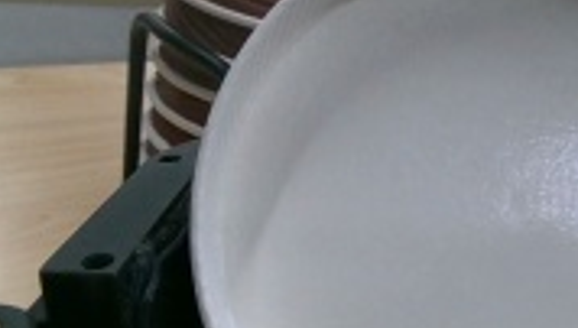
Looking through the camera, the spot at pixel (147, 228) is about 8.0 cm away.
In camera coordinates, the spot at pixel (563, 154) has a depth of 8.1 cm.
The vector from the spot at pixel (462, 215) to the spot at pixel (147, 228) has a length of 3.5 cm.
